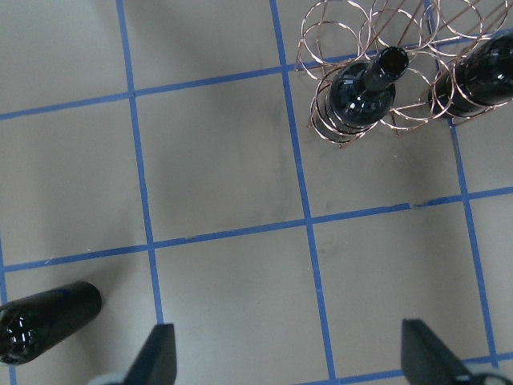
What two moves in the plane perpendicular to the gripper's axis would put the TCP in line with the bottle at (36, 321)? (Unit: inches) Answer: 10.4 in left, 4.4 in down
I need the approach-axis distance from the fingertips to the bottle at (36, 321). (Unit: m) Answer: 0.249 m
